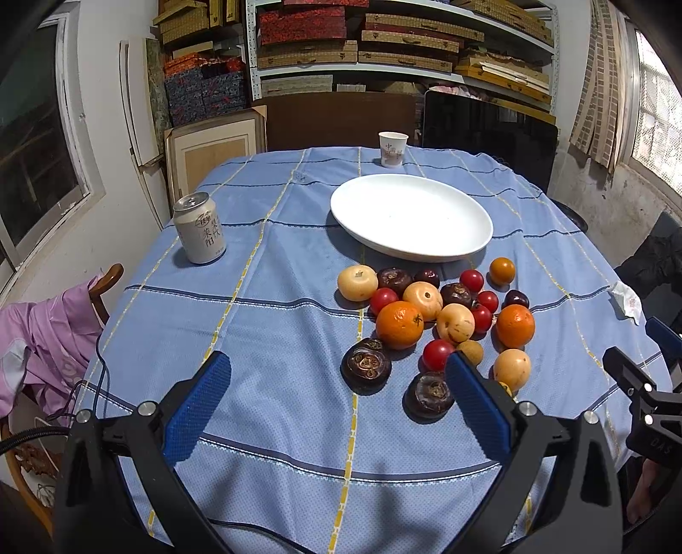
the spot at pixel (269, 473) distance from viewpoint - 15.3 centimetres
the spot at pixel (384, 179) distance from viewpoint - 46.5 centimetres
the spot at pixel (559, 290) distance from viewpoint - 28.5 centimetres
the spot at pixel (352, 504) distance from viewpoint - 13.8 centimetres
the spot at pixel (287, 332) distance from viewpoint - 26.2 centimetres
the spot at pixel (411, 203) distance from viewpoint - 44.1 centimetres
